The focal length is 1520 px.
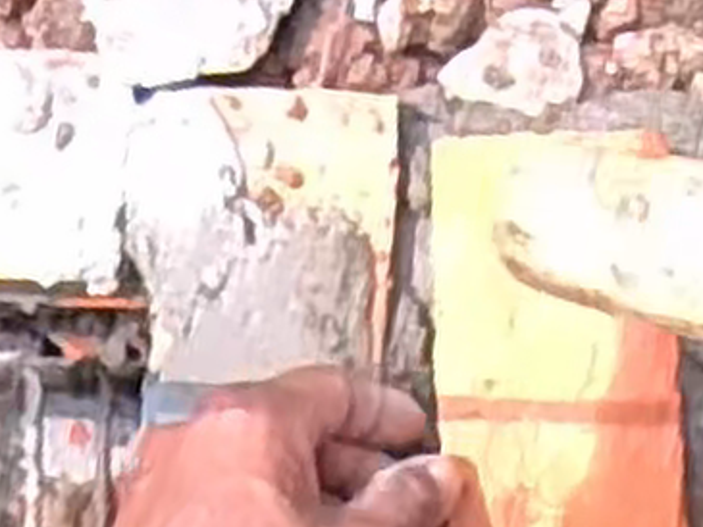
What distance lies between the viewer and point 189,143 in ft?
1.70

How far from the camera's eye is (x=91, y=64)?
52.6 cm

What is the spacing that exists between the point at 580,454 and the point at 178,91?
0.592 feet

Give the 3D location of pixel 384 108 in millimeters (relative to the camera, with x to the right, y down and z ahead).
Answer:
(12, -53, 520)

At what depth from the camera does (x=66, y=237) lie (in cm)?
51.8

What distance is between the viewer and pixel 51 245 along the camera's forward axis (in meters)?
0.52

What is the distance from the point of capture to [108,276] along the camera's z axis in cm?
52.0

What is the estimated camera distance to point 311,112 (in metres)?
0.52

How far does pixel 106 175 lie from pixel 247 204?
4.7 centimetres

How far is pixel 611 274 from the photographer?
11.48 inches

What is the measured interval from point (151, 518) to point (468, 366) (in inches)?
4.66

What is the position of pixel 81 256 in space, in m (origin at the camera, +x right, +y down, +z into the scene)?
(-0.086, -0.002, 0.520)

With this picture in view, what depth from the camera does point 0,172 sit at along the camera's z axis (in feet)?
1.73

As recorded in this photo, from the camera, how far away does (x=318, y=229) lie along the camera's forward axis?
0.51 metres

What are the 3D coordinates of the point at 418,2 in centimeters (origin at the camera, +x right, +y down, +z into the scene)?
(2.4, -9.1, 53.1)
